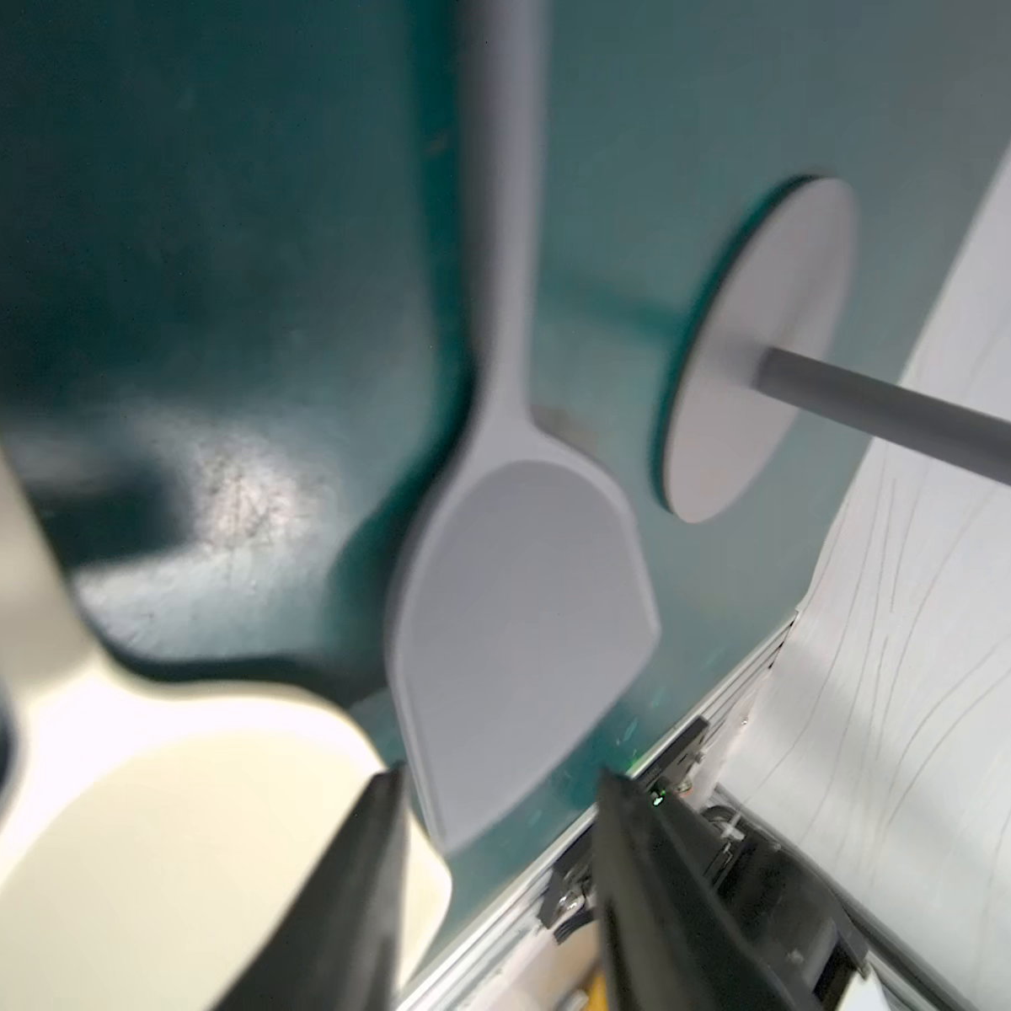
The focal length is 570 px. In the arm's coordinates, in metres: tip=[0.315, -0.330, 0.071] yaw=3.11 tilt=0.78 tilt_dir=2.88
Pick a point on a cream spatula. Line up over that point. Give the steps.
Cream spatula: pixel (157, 841)
Spot straight below the gripper: (320, 603)
Gap right in the image: about -0.047 m
Gap up in the image: about -0.030 m
Image right, in the arm's axes = (cos(yaw), sin(yaw)) = (cos(3.11), sin(3.11)) = (-1.000, 0.032)
Image up, in the arm's axes = (-sin(yaw), cos(yaw)) = (-0.032, -1.000)
Move = gap right * image right + gap up * image up = -0.047 * (-1.000, 0.032) + (-0.030) * (-0.032, -1.000) = (0.048, 0.028) m
Goal = tip + move = (0.315, -0.330) + (0.048, 0.028) = (0.363, -0.302) m
Length of the move = sqrt(0.048^2 + 0.028^2) = 0.056 m
Lined up to begin with (within 0.02 m)? 0.056 >= 0.02, so no
